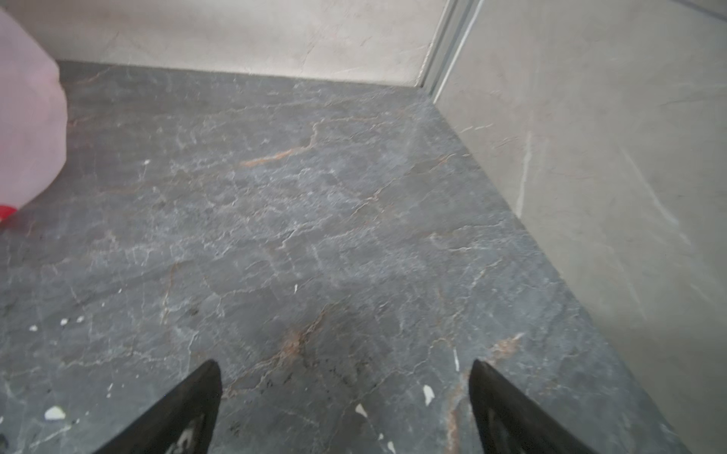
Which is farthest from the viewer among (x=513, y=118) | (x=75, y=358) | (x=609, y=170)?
(x=513, y=118)

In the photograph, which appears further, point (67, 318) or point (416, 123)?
point (416, 123)

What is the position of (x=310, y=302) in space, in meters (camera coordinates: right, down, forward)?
(-0.028, 0.053, 0.190)

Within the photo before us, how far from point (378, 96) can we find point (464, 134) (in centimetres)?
15.7

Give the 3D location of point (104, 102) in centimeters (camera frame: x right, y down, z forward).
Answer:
(-25.1, -12.1, 26.2)

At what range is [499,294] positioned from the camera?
0.229 meters

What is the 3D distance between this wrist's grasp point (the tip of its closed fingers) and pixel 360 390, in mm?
86

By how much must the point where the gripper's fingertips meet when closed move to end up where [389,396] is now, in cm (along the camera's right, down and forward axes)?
(2.8, 5.3, 7.1)

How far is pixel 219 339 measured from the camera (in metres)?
0.164

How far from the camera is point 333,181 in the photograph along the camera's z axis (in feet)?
0.870

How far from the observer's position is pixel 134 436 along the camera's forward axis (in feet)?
0.198

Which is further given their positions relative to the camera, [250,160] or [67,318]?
[250,160]

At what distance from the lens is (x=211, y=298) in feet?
0.581

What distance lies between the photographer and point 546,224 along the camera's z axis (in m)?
0.322

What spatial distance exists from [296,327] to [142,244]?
12.8 centimetres

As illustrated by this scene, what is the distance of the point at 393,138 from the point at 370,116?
0.156 ft

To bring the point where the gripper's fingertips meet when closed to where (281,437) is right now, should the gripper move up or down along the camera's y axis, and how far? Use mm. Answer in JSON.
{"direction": "down", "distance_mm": 61}

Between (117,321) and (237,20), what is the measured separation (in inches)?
13.68

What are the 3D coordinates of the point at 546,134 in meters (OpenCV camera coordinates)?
(0.243, -0.106, 0.312)

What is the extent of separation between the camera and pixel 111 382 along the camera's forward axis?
0.141 metres

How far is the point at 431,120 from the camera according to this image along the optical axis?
377 mm

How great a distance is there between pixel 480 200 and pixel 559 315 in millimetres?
129

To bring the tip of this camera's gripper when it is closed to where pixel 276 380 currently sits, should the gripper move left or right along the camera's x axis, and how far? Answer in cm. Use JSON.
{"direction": "left", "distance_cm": 4.3}

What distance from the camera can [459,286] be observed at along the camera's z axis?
224 mm

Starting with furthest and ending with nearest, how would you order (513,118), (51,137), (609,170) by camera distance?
(513,118), (609,170), (51,137)

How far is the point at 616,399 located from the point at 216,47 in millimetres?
539
